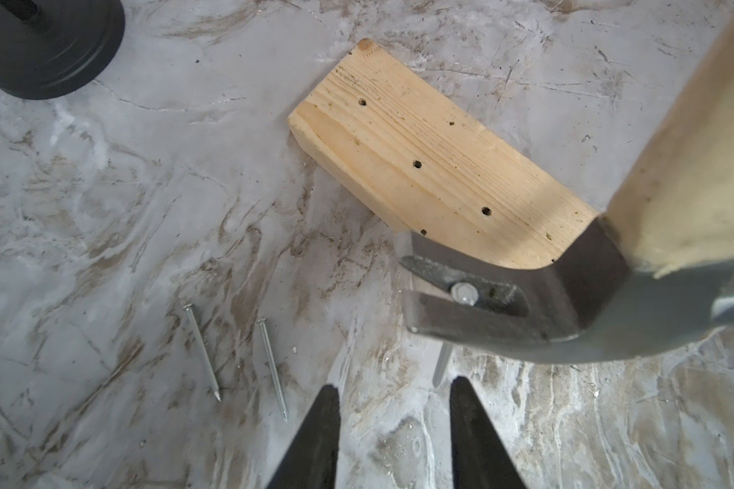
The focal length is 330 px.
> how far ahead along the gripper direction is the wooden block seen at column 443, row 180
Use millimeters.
About 121 millimeters, forward only.
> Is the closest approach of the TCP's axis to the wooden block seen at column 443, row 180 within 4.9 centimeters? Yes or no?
Yes
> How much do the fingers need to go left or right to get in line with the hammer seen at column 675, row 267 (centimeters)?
Close to 6.7 centimeters to the right.
